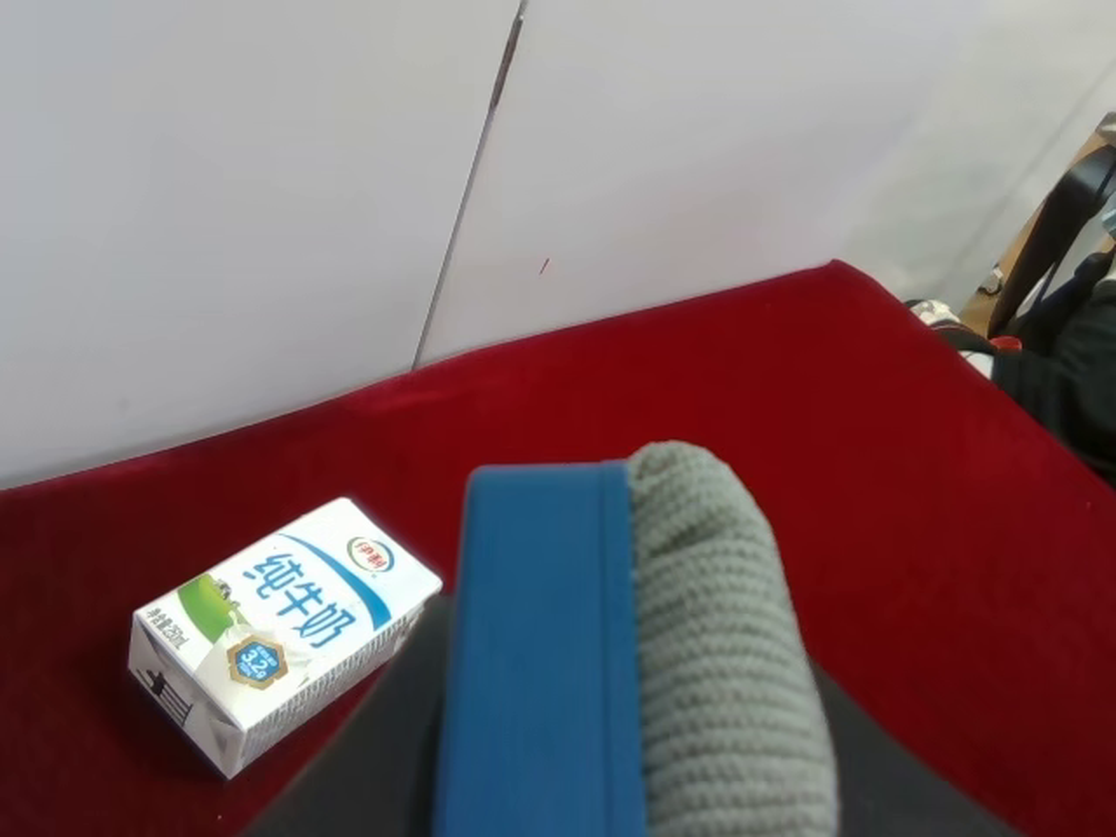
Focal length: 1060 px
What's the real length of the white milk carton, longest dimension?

4.3 in

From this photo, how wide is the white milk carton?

2.7 in

